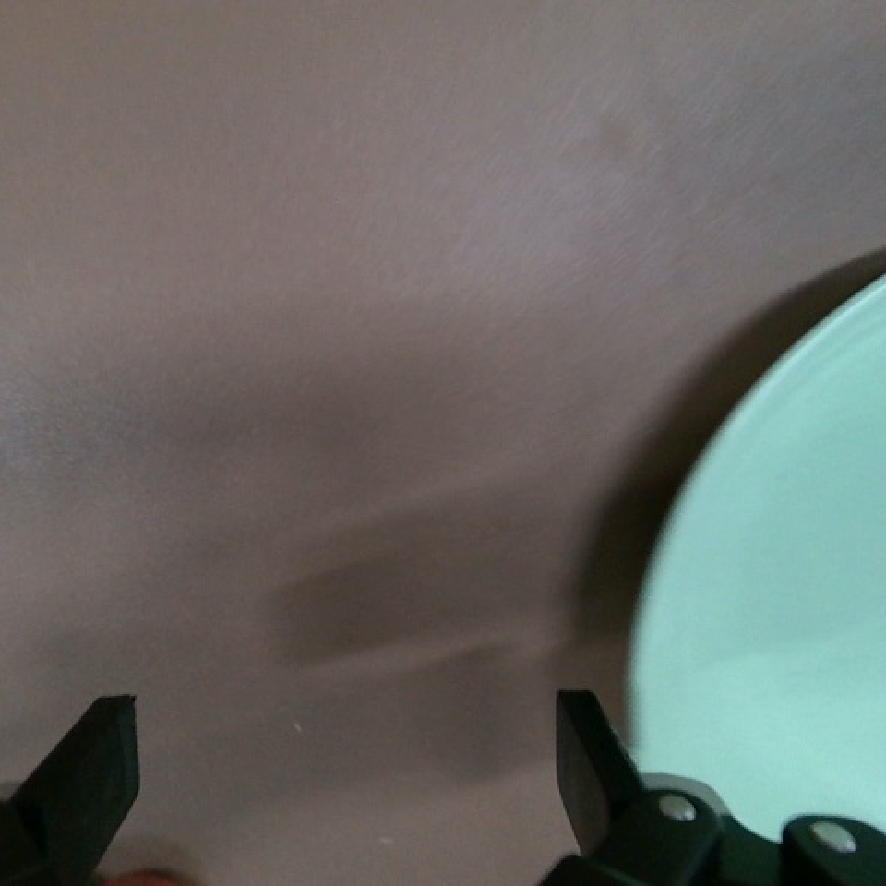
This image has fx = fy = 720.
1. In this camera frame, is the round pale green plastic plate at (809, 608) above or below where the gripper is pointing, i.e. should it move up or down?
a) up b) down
a) up
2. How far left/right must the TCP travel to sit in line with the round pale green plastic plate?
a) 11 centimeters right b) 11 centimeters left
a) 11 centimeters right
